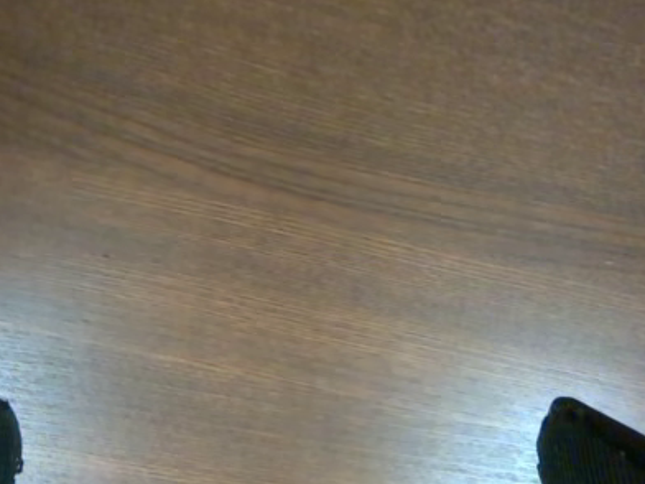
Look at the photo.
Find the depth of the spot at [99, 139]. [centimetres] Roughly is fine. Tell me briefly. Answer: From the lens, the spot at [99, 139] is about 27 cm away.
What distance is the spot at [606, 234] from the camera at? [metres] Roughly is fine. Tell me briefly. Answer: Along the camera's viewing axis, the spot at [606, 234] is 0.30 m out.
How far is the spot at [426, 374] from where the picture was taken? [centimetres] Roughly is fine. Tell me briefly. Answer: The depth of the spot at [426, 374] is 31 cm.
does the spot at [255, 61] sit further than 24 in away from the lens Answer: No.
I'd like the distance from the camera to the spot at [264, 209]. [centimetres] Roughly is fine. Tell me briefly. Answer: In this image, the depth of the spot at [264, 209] is roughly 28 cm.
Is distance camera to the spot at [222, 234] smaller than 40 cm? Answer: Yes.
